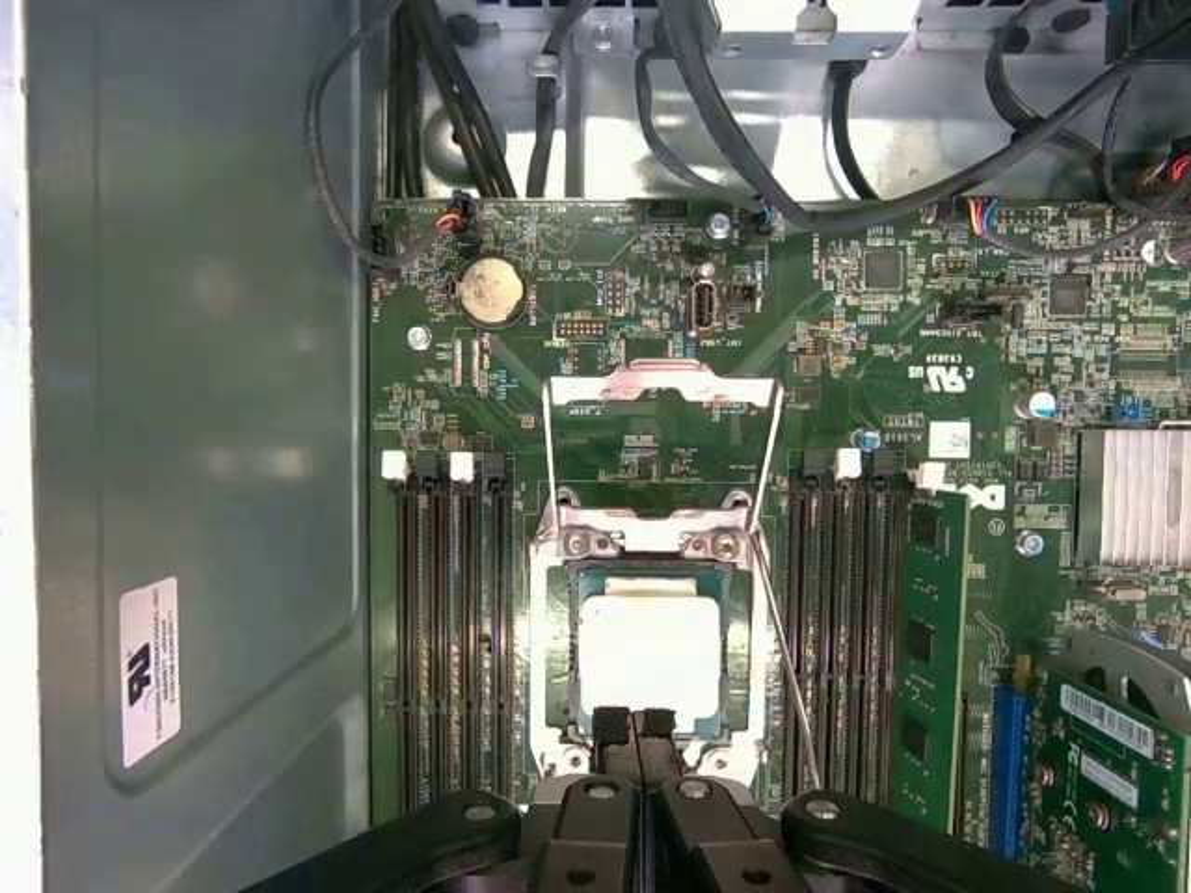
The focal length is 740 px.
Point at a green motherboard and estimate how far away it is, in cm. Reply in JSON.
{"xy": [890, 399], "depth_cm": 23.3}
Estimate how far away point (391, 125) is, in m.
0.25
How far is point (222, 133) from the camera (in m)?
0.15
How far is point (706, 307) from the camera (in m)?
0.22
